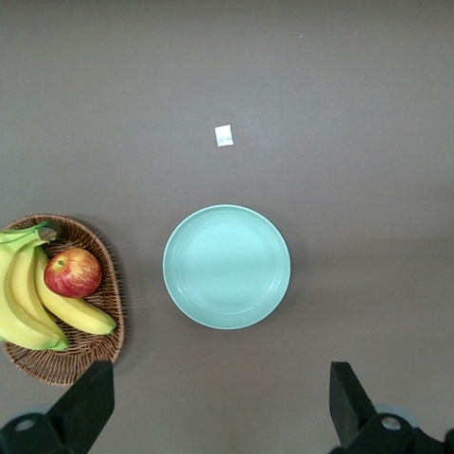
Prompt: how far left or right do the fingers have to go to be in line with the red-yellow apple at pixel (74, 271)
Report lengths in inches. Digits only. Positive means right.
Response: -9.3

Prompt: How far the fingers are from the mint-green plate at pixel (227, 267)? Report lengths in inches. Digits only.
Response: 16.8

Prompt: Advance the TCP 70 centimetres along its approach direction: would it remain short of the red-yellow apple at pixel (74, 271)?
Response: no

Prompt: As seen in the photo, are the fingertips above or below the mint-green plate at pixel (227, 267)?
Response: below

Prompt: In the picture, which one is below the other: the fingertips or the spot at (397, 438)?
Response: the spot at (397, 438)

